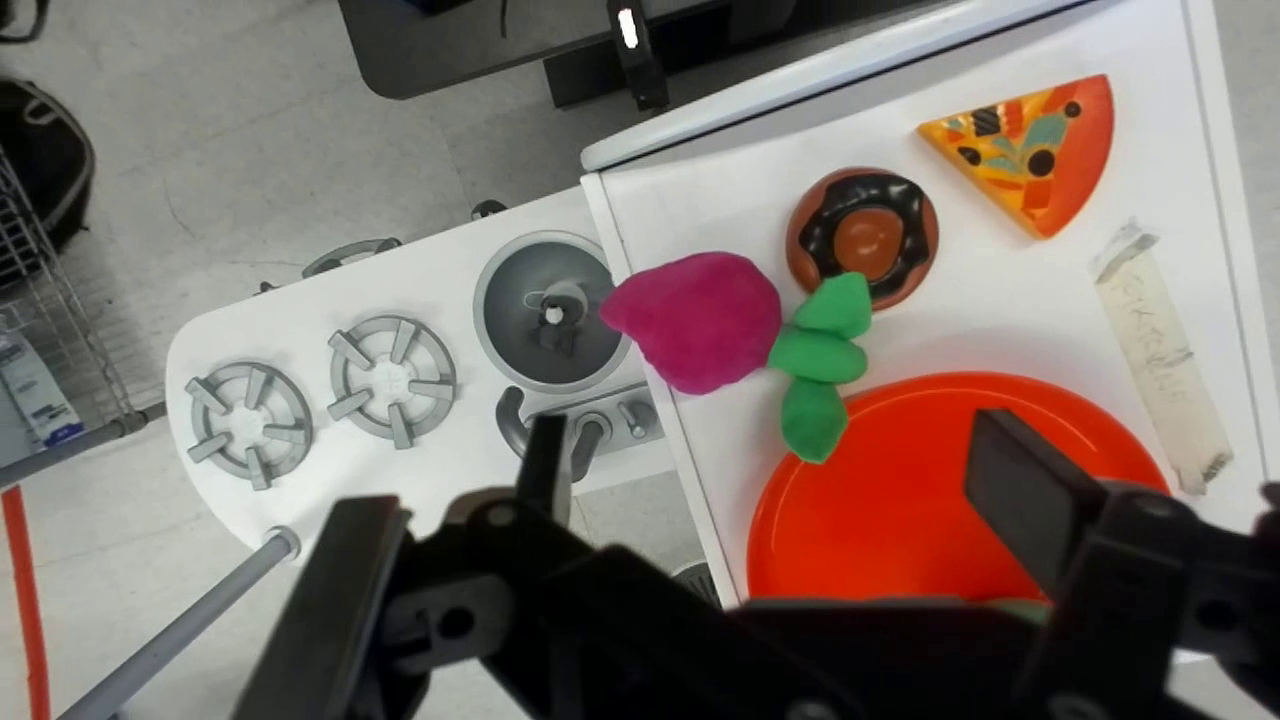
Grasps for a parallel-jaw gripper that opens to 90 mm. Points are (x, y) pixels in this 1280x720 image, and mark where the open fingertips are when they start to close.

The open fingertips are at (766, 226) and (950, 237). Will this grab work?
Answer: Yes

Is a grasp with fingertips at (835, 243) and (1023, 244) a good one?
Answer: No

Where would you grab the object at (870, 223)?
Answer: [[713, 408], [723, 227]]

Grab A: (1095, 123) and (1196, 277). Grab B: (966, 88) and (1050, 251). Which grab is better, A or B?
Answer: B

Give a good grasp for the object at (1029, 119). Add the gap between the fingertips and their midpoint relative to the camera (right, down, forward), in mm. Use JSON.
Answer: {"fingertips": [[1031, 61], [1042, 263]], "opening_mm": 81, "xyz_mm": [162, -79, 298]}

